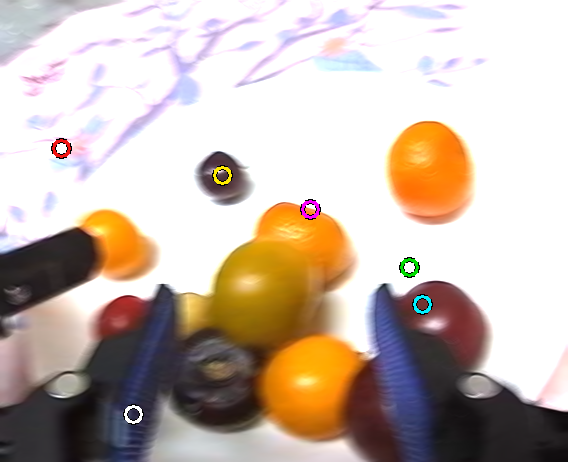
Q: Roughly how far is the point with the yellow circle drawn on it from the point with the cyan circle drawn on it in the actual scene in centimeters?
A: 13.9 centimeters
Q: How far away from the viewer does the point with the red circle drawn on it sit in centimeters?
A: 37.5 centimeters
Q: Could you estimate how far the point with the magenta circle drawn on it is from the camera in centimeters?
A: 20.3 centimeters
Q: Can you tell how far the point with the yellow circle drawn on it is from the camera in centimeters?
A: 25.7 centimeters
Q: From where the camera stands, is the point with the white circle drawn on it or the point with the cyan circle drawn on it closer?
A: the point with the white circle drawn on it
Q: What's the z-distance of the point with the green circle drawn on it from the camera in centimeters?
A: 21.5 centimeters
